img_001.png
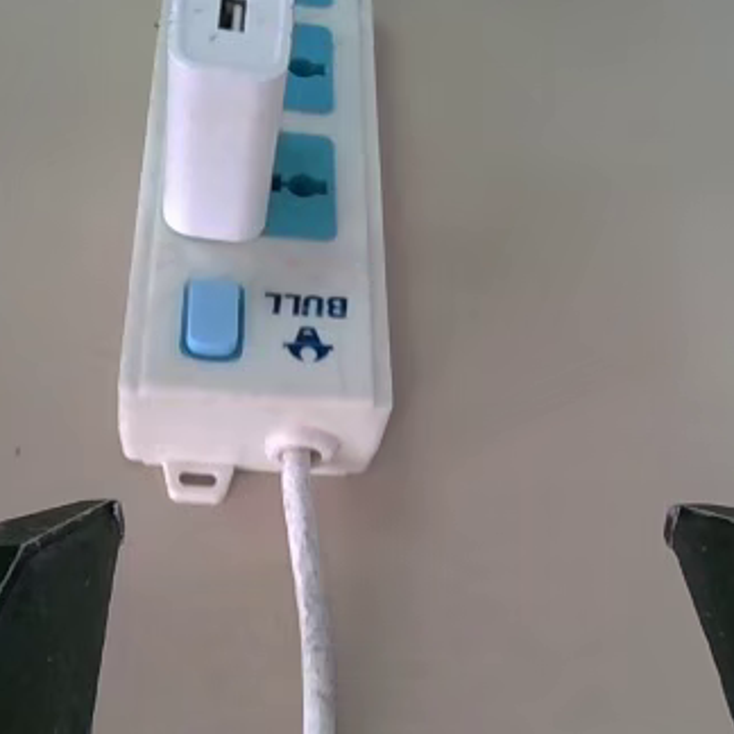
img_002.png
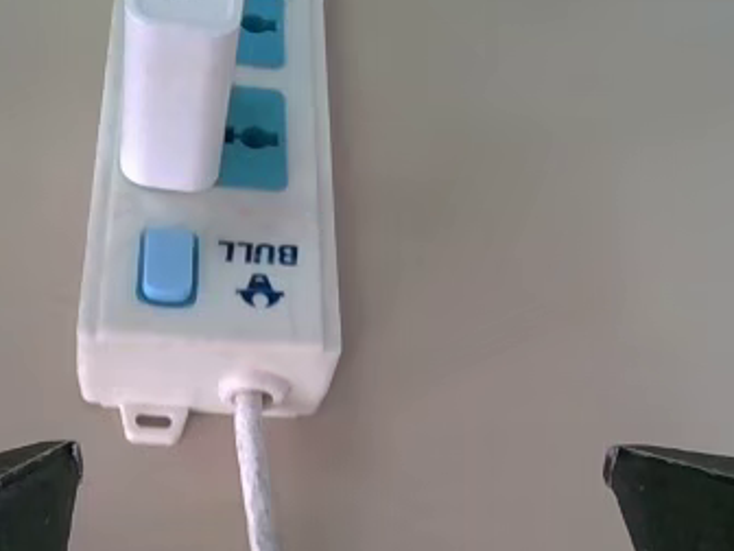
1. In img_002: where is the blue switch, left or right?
left
